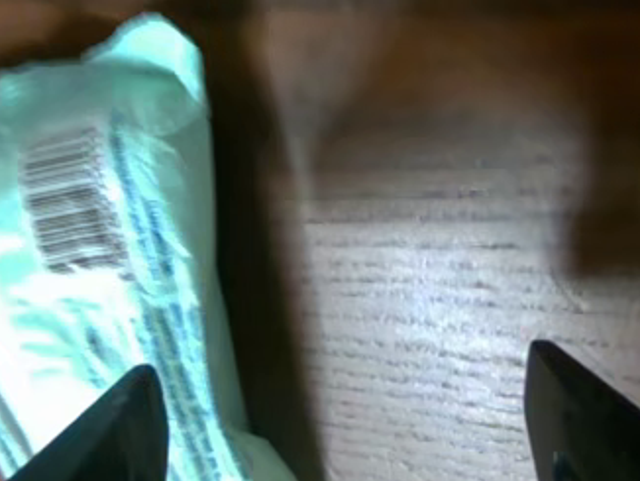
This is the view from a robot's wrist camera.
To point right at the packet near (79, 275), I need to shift 3.8 cm left and 1.6 cm up.
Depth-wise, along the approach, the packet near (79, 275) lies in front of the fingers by 1.1 cm.
